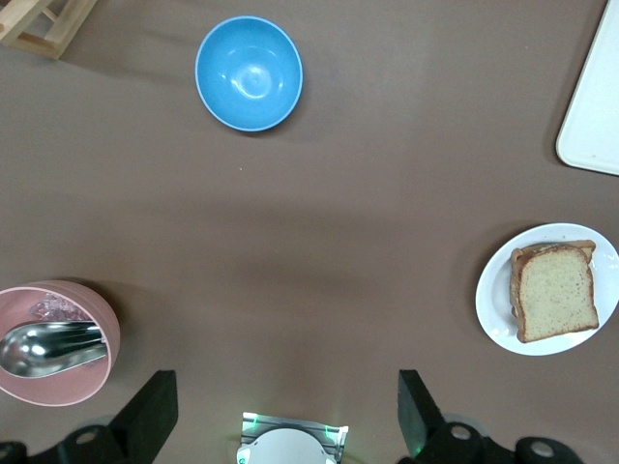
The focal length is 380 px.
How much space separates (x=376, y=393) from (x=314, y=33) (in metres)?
0.591

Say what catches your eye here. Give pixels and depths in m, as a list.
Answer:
- metal spoon (48, 349): 0.573 m

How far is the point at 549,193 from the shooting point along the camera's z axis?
1.847 ft

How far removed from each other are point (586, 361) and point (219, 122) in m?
0.729

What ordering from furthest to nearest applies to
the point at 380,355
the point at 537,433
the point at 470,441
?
the point at 537,433 → the point at 380,355 → the point at 470,441

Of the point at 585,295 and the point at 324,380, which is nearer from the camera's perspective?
the point at 585,295

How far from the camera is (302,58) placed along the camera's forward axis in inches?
20.18

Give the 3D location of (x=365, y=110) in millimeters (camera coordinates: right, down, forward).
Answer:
(74, -178, 531)

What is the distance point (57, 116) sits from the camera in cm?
53.5

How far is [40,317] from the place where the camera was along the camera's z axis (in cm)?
59.4

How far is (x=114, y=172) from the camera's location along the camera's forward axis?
1.830 feet

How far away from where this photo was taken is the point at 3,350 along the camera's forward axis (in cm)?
54.7

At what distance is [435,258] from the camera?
594 millimetres

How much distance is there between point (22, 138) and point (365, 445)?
30.18 inches

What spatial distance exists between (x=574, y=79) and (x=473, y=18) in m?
0.168

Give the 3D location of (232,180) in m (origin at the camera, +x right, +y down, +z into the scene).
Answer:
(-0.120, -0.084, 0.560)

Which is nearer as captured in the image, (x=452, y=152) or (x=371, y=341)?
(x=452, y=152)

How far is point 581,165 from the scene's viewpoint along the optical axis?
54.5cm
